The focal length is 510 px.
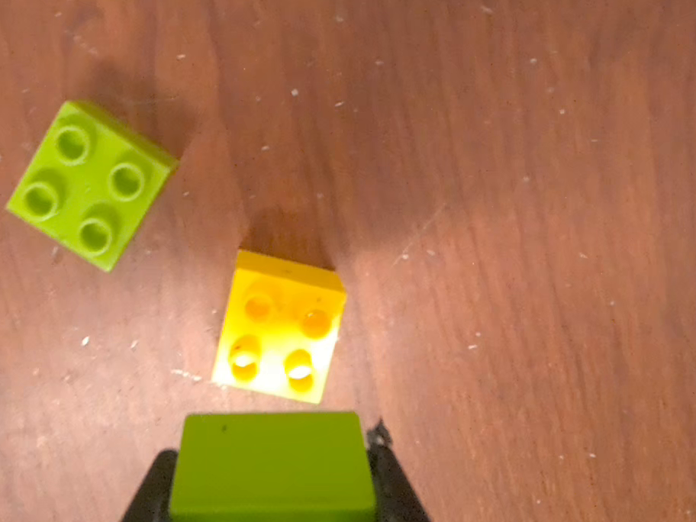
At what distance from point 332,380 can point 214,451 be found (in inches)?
3.37

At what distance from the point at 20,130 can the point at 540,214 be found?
159 mm

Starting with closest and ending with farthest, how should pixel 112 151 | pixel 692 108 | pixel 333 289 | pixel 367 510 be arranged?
pixel 367 510, pixel 112 151, pixel 333 289, pixel 692 108

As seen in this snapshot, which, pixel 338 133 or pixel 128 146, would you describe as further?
pixel 338 133

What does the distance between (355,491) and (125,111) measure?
0.370 feet

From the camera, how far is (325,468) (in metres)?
0.085

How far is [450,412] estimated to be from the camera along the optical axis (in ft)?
0.594

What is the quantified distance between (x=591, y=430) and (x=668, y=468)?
0.105 feet

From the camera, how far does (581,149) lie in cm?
16.5

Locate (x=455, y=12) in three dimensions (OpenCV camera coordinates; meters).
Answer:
(0.031, -0.068, 0.147)

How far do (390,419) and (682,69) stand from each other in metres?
0.136

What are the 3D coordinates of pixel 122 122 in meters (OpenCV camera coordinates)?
(-0.066, -0.038, 0.140)

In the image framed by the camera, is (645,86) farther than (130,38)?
Yes

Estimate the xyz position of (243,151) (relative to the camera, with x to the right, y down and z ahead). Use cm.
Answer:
(-3.2, -3.1, 14.8)

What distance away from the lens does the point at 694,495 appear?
205 mm

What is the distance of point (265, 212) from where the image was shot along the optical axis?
0.154 meters

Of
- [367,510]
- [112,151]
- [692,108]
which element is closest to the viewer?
[367,510]

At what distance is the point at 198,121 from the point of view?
143 mm

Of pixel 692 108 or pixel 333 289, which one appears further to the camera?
pixel 692 108

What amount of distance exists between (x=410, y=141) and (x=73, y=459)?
14.2 centimetres

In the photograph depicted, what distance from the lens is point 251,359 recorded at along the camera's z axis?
14.5cm

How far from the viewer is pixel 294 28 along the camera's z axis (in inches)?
5.55

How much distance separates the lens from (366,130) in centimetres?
15.2
